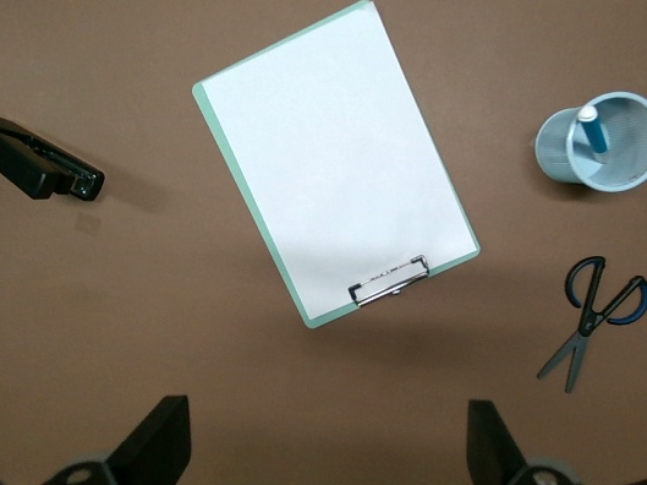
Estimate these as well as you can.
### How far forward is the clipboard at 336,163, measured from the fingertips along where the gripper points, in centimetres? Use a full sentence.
The approach-axis offset between the TCP and the clipboard at 336,163 is 38.4 centimetres.

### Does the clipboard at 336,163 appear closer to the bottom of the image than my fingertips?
No.

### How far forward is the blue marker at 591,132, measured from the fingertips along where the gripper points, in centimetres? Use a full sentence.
The approach-axis offset between the TCP and the blue marker at 591,132 is 29.2 centimetres.

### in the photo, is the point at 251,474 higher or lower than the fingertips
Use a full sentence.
In the photo, the point at 251,474 appears lower than the fingertips.

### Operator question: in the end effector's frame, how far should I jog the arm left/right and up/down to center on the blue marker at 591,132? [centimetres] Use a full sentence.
To line the gripper up with the blue marker at 591,132 in its own frame, it should move 22.7 centimetres right and 12.6 centimetres up.

